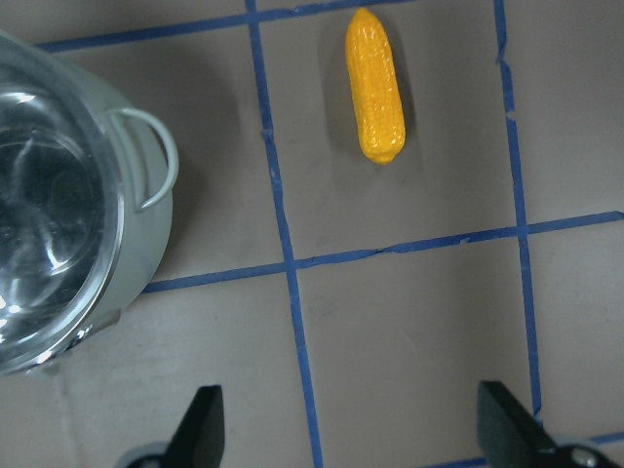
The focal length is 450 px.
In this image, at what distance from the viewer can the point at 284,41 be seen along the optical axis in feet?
1.39

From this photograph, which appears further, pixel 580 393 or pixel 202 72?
pixel 580 393

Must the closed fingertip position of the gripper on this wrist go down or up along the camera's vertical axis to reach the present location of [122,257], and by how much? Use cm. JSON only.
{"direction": "up", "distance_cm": 4.1}

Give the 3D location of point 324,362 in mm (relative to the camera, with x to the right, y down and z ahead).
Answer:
(6, 133, 455)

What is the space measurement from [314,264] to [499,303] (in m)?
0.19

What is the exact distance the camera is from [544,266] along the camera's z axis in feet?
1.50

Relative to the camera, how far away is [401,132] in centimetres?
40.2

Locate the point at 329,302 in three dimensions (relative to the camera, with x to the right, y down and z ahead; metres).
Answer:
(0.011, 0.072, 0.450)

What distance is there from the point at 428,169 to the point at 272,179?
0.501ft

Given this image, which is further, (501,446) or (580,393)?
(580,393)

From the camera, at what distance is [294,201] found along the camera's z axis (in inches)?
17.29

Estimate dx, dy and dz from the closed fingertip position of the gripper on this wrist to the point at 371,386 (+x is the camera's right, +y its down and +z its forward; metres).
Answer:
(0.044, 0.099, 0.300)

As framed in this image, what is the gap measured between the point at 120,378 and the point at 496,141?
44.0 cm

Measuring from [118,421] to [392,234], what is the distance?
1.093ft

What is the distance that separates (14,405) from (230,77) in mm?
388

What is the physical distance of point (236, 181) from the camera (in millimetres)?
435

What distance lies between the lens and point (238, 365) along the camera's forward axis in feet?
1.48

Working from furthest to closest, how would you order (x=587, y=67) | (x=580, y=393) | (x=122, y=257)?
1. (x=580, y=393)
2. (x=587, y=67)
3. (x=122, y=257)

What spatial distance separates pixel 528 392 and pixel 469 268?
148 mm

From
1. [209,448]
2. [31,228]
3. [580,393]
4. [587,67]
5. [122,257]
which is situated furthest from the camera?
[580,393]

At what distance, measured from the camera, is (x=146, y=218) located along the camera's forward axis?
337mm

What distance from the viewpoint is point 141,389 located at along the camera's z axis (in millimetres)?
450

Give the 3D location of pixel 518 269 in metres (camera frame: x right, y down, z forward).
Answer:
(0.202, 0.039, 0.455)

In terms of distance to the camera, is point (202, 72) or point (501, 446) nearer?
point (501, 446)

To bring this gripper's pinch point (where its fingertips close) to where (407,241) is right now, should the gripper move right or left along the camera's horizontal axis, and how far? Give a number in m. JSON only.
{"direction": "right", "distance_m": 0.078}

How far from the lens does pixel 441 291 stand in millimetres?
454

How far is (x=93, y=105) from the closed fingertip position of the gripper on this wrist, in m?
0.26
